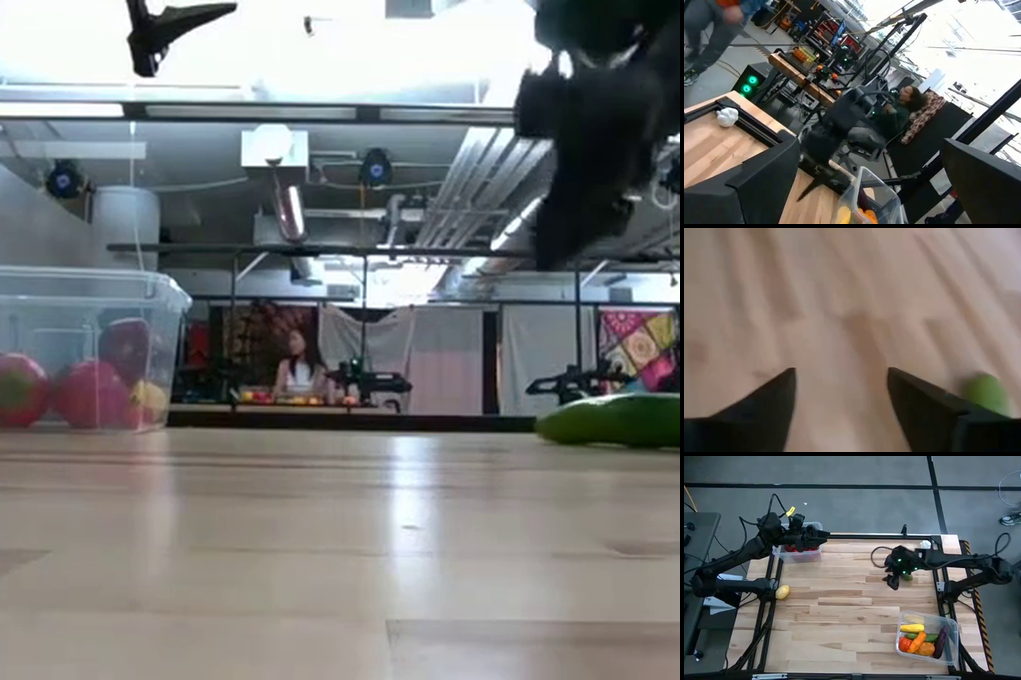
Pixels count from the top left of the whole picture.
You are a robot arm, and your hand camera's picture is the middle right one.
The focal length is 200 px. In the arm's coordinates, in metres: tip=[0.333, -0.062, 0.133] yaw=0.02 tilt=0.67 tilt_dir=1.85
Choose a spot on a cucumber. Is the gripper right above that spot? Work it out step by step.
Cucumber: pixel (986, 392)
Going straight down, the gripper lands at: (858, 390)
Error right in the image ≈ 0.130 m
Error up in the image ≈ -0.005 m
Image right, in the arm's axes = (cos(yaw), sin(yaw)) = (cos(0.02), sin(0.02)) = (1.000, 0.020)
Image up, in the arm's axes = (-sin(yaw), cos(yaw)) = (-0.020, 1.000)
Move = error right · image right + error up · image up = 0.130 · (1.000, 0.020) + (-0.005) · (-0.020, 1.000) = (0.130, -0.002) m
Goal = tip + move = (0.333, -0.062) + (0.130, -0.002) = (0.463, -0.064) m
Distance to move = √(0.130² + (-0.002)²) = 0.130 m
Lined up (within 0.02 m)? 0.130 ≥ 0.02, so no
